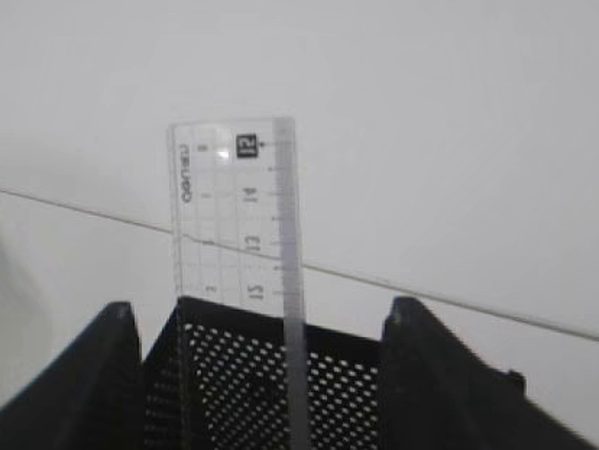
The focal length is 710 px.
Q: What's the spatial distance between the point at x=596, y=400 and the point at x=392, y=130? In millimetres, please. No need to be exact.
A: ~169 mm
Q: What's the as-the-crow-flies distance from the point at x=525, y=164 to the point at x=334, y=148? In millimetres, please. No need to be exact.
A: ~92 mm
Q: Determine the distance from the point at x=310, y=143 to the point at x=502, y=93. In millimetres, please. No need to be exact.
A: ~109 mm
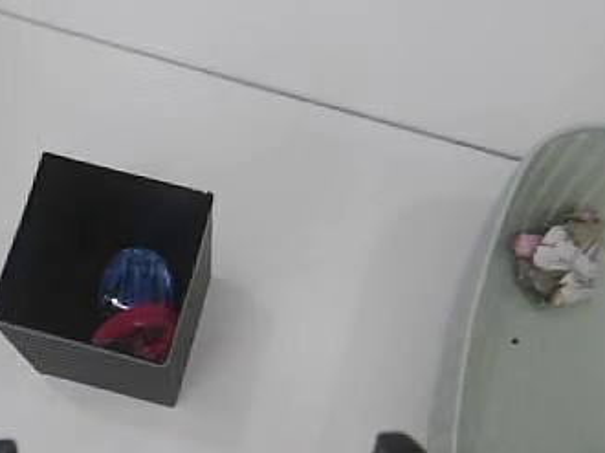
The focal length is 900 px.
Q: What's the spatial distance between the pen holder at x=103, y=307 and the point at x=116, y=257? In millimetres, please. No need to be exact.
A: ~25 mm
Q: What's the as-the-crow-flies distance from the point at x=330, y=26 to the point at x=527, y=373? In millimetres, please. No need to be exact.
A: ~211 mm
Q: Determine the distance from the point at x=536, y=426 to the point at x=514, y=189. In millimetres, please. No need to be exact.
A: ~126 mm
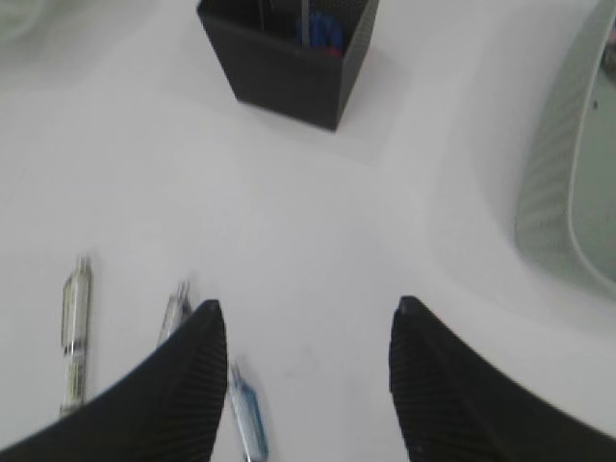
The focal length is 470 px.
Q: What's the spatial distance between the point at x=442, y=225 and the grey-green perforated basket at x=569, y=164? In millimetres, please. No need to be exact.
A: ~96 mm
Q: What's the as-the-crow-flies distance from the point at x=46, y=86 to the point at x=454, y=419? In millimetres, please. No need to be exact.
A: ~343 mm
Q: Determine the distance from the point at x=314, y=355 to the point at x=132, y=29. In millimetres, please. No need to be exact.
A: ~252 mm
